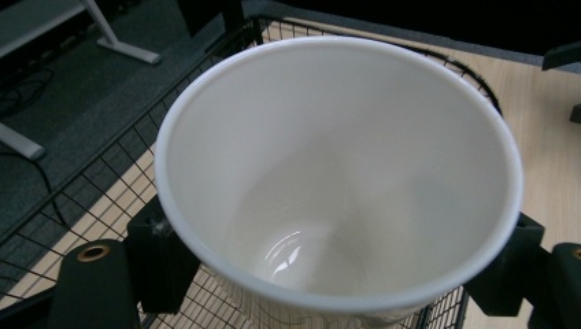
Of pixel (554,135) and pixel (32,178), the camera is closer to pixel (554,135).
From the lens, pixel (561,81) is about 395 millimeters away.
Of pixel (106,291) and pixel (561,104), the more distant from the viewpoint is pixel (561,104).
